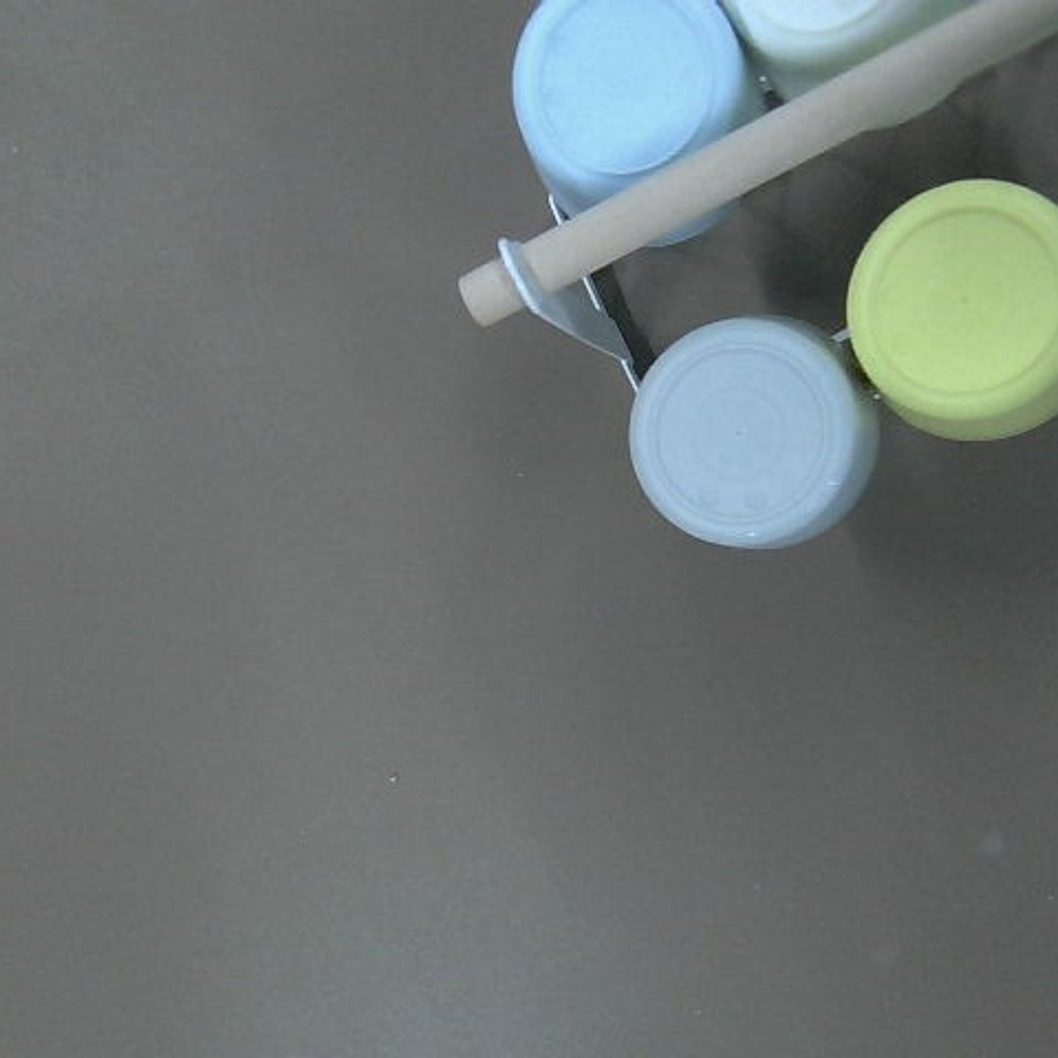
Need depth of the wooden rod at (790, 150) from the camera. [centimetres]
about 23.5 centimetres
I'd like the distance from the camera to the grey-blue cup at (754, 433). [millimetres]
about 255 millimetres
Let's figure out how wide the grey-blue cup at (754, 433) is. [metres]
about 0.064 metres
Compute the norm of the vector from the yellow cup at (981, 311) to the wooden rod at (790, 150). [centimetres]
about 5.9 centimetres
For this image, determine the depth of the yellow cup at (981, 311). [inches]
about 9.6 inches
